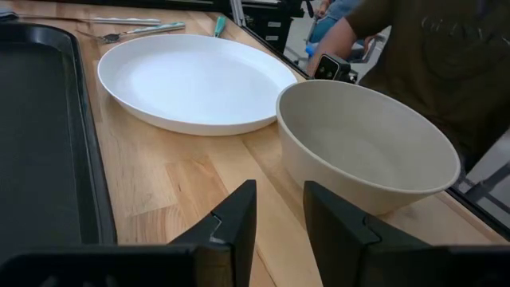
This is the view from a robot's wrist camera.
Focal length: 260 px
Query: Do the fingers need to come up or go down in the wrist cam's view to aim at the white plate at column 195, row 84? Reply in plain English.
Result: In the camera picture, the vertical way to aim at the white plate at column 195, row 84 is up.
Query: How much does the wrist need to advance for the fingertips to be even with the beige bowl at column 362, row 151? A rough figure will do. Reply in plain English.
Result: Only counting the approach direction, the beige bowl at column 362, row 151 is forward of the fingertip plane by 8 in.
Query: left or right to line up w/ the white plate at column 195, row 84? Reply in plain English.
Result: With the gripper as reference, the white plate at column 195, row 84 sits to the left.
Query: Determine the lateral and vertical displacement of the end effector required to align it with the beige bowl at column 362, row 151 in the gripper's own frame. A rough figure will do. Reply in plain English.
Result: To line the gripper up with the beige bowl at column 362, row 151 in its own frame, it should move 5 in right and 2 in down.
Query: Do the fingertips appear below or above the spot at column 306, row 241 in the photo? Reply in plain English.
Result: The fingertips appear above the spot at column 306, row 241 in the photo.
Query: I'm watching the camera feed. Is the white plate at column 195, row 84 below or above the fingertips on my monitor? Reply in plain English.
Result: The white plate at column 195, row 84 appears above the fingertips in the 2D image.
